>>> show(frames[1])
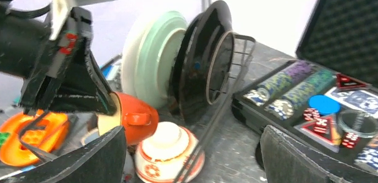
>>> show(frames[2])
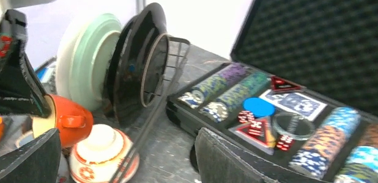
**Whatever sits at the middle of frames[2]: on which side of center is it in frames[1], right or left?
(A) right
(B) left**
(A)

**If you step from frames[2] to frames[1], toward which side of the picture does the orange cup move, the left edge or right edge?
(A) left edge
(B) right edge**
(B)

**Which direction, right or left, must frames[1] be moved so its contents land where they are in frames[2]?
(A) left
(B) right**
(A)

